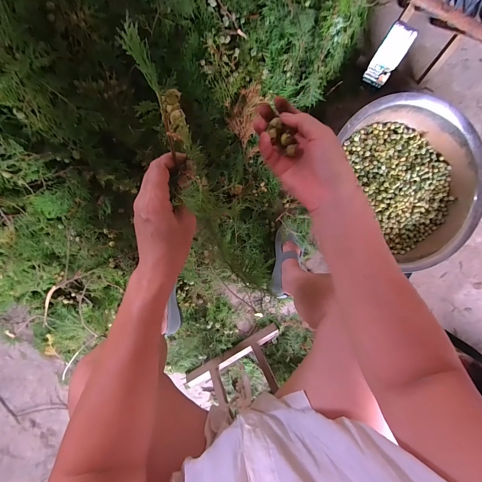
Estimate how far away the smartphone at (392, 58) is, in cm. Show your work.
Edges: (407, 25), (370, 85)
Actual size parallel to the image plane ≈ 19.7 cm
Size in the image = √((407 - 370)² + (85 - 25)²) = 70 px
Focal length ≈ 260 px
Depth = focal length × actual size / size in the image = 260 × 19.7 / 70 = 73.2 cm
